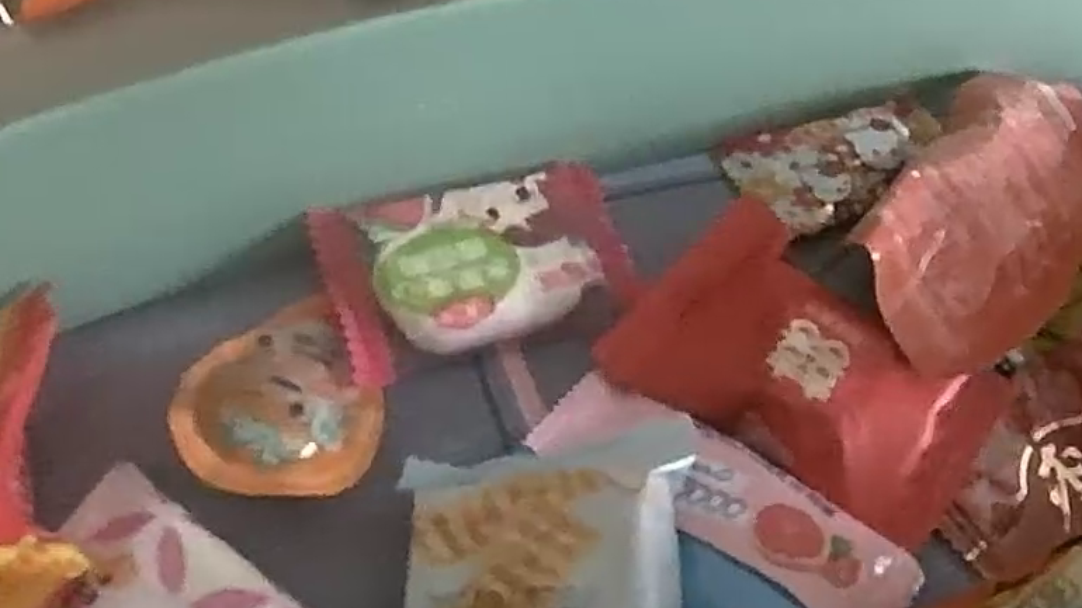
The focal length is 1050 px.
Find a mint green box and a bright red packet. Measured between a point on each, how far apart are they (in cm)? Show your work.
Mint green box: at (117, 190), depth ≈ 18.2 cm
Bright red packet: at (734, 334), depth ≈ 19.6 cm
Difference in the image plane ≈ 12.0 cm
Depth difference = 19.6 - 18.2 = 1.4 cm
Total distance = √(difference in the image plane² + depth difference²) = √(12.0² + 1.4²) = 12.1 cm
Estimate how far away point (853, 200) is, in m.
0.229
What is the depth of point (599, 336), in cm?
21.3
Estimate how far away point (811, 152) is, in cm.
23.5
